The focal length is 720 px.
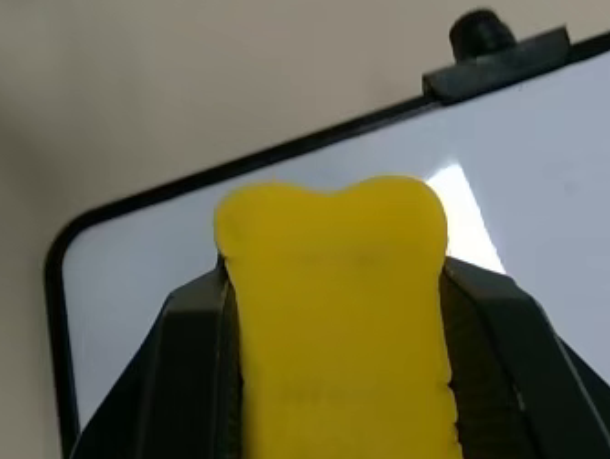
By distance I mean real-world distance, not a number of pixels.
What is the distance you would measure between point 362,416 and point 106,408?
0.03 meters

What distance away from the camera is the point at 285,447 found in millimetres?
81

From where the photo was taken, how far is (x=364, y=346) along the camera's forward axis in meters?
0.09

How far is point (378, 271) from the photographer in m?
0.10

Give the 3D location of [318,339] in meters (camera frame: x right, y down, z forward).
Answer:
(0.002, 0.013, 0.088)

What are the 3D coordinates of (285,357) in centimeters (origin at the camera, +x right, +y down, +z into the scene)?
(-0.2, 1.5, 8.7)

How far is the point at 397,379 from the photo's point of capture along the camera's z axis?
3.43 inches

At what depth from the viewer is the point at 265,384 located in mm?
85

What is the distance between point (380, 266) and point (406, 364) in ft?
0.04

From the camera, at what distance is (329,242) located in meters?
0.10

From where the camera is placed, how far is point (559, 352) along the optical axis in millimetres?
77

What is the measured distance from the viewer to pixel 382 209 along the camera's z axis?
10.1 cm

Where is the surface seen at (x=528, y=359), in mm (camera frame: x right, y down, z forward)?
(23, 13, 76)

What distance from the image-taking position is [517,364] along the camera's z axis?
0.07m

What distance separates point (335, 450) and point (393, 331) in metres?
0.02
